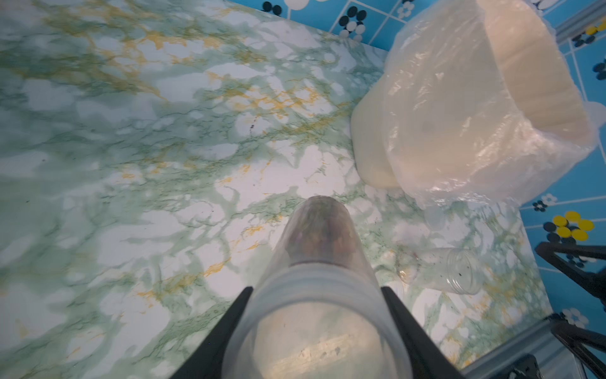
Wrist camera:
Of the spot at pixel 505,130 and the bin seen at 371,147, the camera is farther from the bin seen at 371,147.
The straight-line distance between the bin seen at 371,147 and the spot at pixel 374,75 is 25.5 centimeters.
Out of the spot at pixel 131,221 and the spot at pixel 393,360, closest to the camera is the spot at pixel 393,360.
